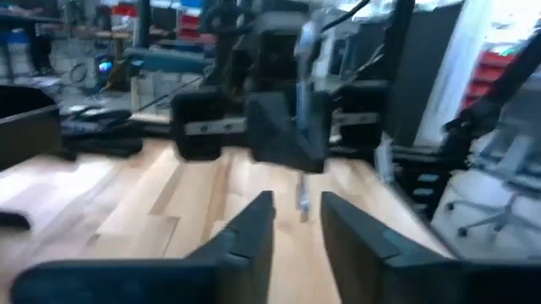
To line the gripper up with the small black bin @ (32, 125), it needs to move 21 centimeters to the left.
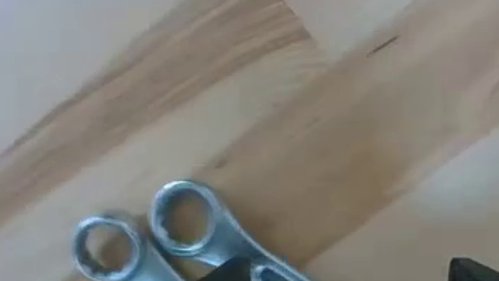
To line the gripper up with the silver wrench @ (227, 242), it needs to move 4 centimeters to the left.
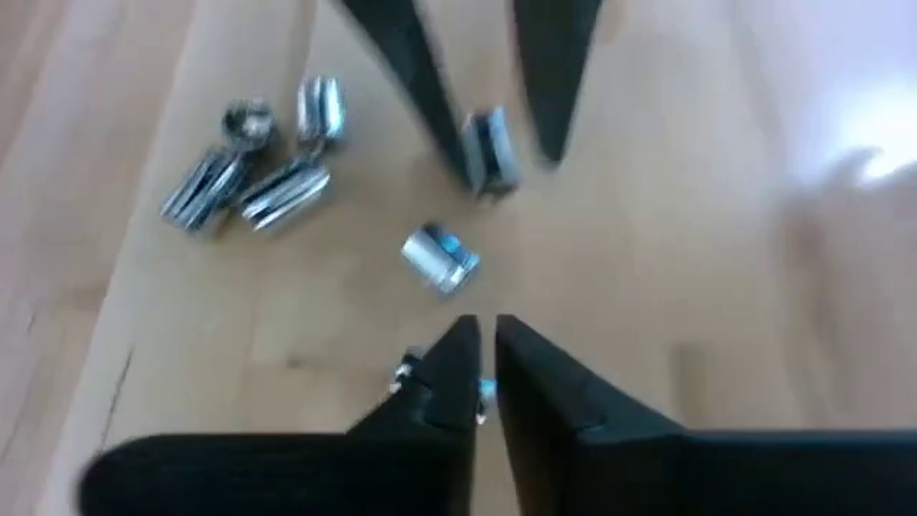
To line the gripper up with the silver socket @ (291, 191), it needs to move 6 centimeters to the left.
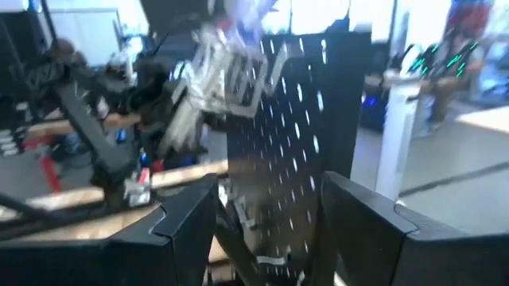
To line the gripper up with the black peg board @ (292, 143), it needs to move 2 centimeters to the right.
